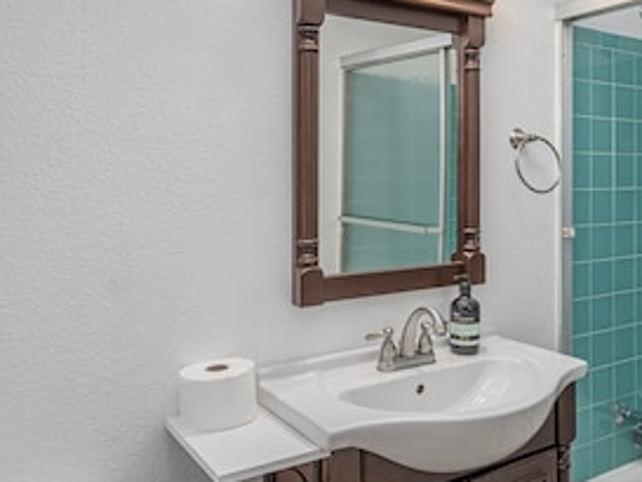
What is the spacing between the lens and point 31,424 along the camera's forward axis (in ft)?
4.57

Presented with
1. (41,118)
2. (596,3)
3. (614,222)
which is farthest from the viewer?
(614,222)

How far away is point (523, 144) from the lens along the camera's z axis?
6.40ft

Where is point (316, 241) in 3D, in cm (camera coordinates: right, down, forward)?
(0, 0, 160)

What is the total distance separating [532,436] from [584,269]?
84 centimetres

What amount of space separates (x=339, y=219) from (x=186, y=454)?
0.60 meters

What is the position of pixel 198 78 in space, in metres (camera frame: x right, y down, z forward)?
(-0.25, -0.35, 1.47)

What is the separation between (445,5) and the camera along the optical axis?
5.58ft

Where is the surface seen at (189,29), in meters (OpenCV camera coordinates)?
(-0.27, -0.45, 1.45)

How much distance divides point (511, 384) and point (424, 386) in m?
0.22

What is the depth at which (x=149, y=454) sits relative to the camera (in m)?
1.49

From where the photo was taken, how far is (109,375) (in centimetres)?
145

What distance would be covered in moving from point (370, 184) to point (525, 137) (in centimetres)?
56

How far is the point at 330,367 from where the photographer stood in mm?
1662

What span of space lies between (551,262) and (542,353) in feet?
1.46

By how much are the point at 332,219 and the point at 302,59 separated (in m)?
0.38

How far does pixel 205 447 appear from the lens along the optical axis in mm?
1338

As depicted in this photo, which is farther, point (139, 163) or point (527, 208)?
point (527, 208)

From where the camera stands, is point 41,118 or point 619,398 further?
point 619,398

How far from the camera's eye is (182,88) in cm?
146

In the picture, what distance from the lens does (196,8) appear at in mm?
1457

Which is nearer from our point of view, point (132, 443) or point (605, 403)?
point (132, 443)

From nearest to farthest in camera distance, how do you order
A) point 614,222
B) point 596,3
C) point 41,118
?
point 41,118, point 596,3, point 614,222
